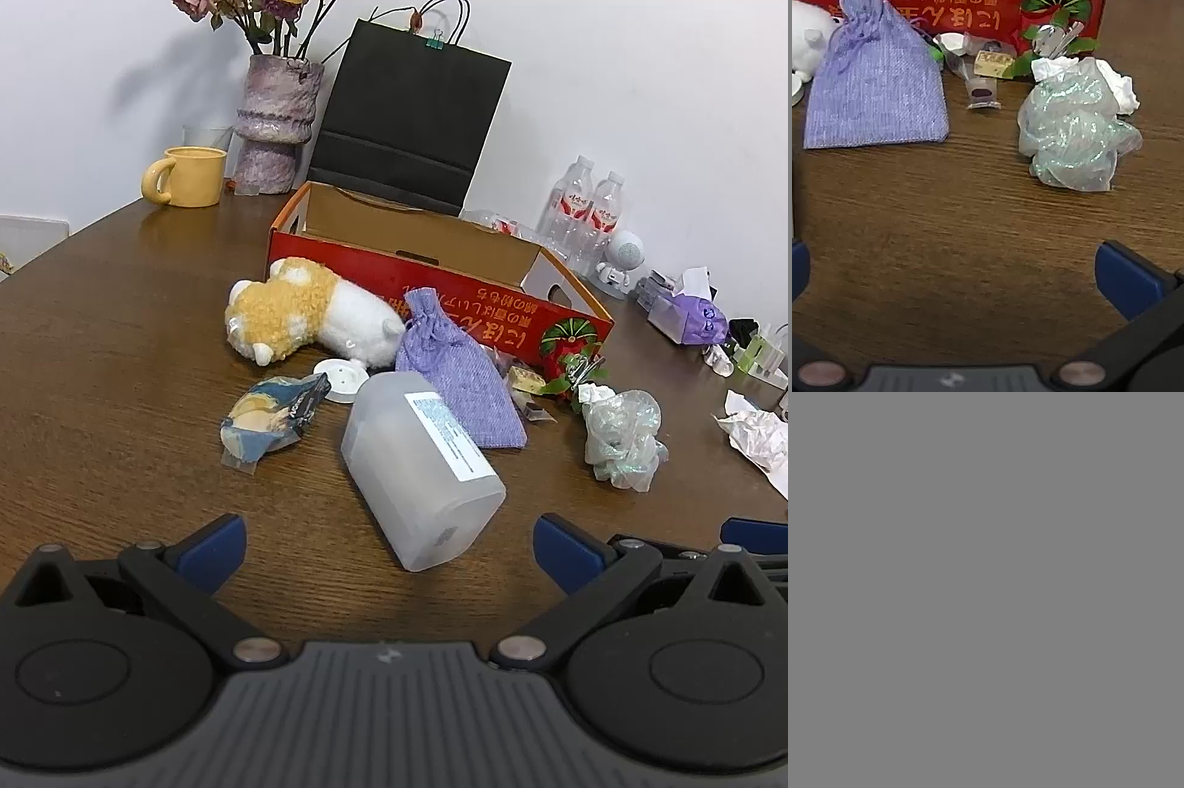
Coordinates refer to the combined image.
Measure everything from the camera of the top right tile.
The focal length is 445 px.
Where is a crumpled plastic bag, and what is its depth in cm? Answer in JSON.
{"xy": [1076, 136], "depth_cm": 23.3}
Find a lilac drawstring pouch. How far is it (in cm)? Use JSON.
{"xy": [876, 91], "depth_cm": 29.3}
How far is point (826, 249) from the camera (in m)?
0.23
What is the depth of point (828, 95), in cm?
29.8
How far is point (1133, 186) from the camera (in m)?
0.26
